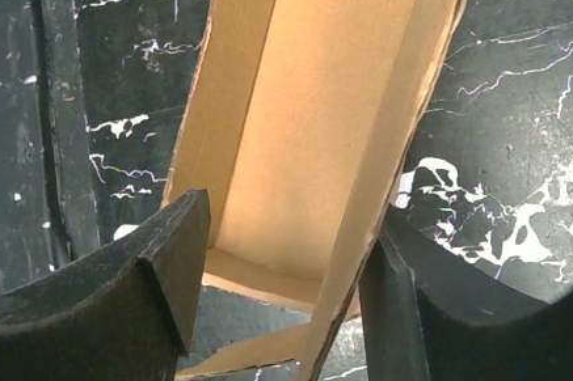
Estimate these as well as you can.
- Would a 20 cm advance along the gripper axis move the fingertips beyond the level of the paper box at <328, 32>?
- Yes.
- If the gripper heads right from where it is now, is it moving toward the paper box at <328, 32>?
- Yes.
